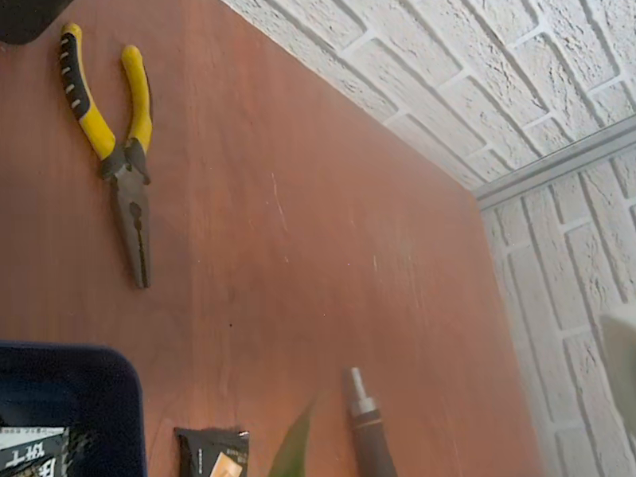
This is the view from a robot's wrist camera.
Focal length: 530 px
[request] Estimate the camera's range to the spot at (436, 422). Measure in metres.
[reply] 0.55 m
[request] Check whether the distance from the camera to the spot at (213, 118) is below 0.3 m.
[reply] no
[request] Identify the one closer to the camera: the spot at (510, 175) or the spot at (131, 123).
[reply] the spot at (131, 123)
[request] Straight-line distance, the spot at (510, 175) to the spot at (213, 118) (metres)?
[reply] 0.59 m
[request] please estimate depth for the spot at (569, 146)
Measure in metres.
[reply] 0.84 m
[request] How far into the scene is the spot at (598, 236), counting from the camera (metres)?
[reply] 0.82 m
[request] Compute the depth of the spot at (548, 333) in camera coordinates. Measure in metres.
[reply] 0.82 m
